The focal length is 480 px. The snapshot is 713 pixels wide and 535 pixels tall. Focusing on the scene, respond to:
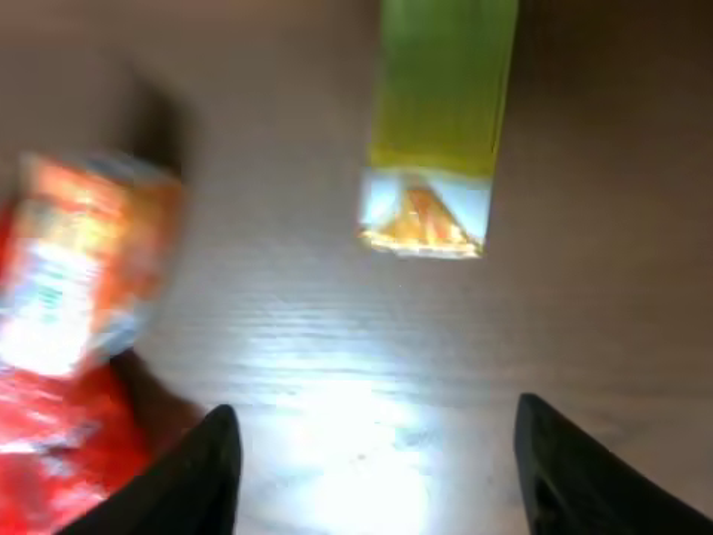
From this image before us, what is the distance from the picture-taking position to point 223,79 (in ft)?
0.61

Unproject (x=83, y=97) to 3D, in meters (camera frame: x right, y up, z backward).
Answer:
(-0.108, 0.068, -0.193)

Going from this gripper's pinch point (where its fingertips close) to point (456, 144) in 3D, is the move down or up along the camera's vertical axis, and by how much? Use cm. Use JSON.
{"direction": "up", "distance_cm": 6.9}

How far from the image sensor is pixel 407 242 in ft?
0.47

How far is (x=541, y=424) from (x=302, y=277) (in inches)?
5.36

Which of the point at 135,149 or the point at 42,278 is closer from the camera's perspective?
the point at 42,278

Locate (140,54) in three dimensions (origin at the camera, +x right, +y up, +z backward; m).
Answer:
(-0.084, 0.083, -0.187)

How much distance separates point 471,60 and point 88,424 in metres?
0.20

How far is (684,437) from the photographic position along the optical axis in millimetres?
208

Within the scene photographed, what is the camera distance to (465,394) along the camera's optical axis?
0.21m

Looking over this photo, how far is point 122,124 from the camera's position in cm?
19.4

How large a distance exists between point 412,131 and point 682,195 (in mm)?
123

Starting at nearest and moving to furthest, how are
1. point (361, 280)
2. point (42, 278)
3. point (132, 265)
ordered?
point (42, 278)
point (132, 265)
point (361, 280)

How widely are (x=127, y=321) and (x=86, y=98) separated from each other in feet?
0.30

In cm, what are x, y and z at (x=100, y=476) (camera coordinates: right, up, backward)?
(-10.1, -8.3, -19.2)

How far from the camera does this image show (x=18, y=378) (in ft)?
0.60

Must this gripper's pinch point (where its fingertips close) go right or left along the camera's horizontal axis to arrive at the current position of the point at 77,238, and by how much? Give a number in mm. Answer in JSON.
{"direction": "left", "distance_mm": 87}

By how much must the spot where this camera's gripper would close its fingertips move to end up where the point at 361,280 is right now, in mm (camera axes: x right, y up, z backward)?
(0, 29, -107)

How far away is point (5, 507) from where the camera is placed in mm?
194

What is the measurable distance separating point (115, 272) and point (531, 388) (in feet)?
0.57

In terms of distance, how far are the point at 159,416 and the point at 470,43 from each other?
202 mm

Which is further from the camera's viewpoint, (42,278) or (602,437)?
(602,437)

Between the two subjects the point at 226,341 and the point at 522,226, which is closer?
the point at 522,226

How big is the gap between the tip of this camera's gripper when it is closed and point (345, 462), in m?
0.14

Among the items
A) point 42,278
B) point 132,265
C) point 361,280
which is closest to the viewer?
point 42,278

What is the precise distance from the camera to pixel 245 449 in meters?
0.23

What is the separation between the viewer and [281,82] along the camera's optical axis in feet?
0.61
